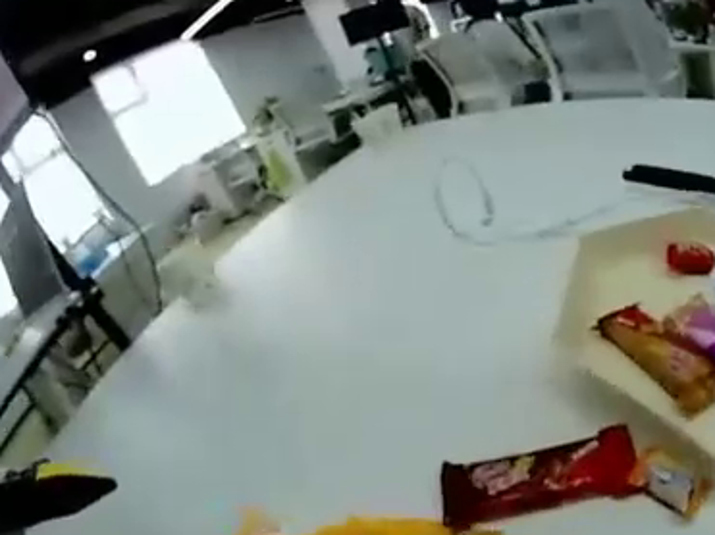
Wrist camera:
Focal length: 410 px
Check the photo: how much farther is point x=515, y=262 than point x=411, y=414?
9.0 centimetres
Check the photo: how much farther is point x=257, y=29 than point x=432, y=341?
475.6 centimetres
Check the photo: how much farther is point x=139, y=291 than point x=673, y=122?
147.8 centimetres
